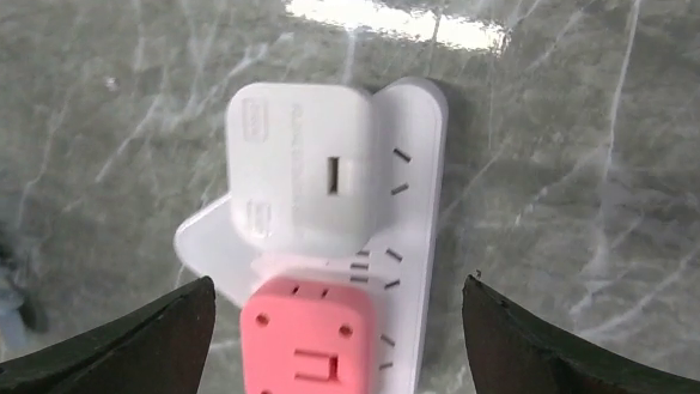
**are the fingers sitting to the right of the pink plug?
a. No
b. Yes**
b

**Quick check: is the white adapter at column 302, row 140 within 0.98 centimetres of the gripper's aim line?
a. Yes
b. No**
b

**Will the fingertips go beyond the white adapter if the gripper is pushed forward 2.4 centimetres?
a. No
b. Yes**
a

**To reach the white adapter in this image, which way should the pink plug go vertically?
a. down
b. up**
b

